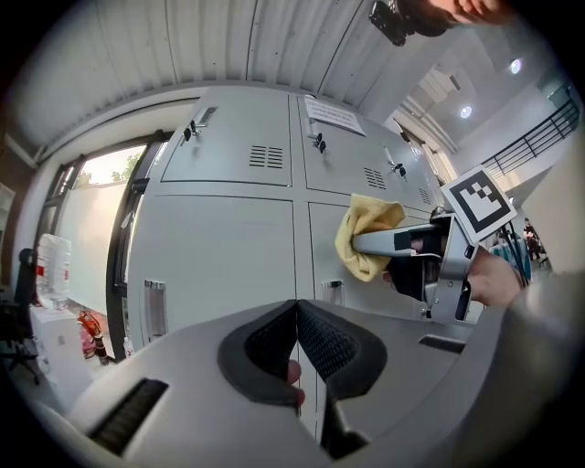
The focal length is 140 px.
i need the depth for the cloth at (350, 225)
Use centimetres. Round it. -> Close to 18 cm.
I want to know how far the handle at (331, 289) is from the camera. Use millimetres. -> Around 222 mm.
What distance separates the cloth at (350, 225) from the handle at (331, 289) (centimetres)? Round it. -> roughly 12 cm
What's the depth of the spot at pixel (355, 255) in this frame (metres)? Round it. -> About 0.18 m.
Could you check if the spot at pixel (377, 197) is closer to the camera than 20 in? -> Yep.
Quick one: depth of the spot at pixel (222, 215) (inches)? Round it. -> Its depth is about 8 in.
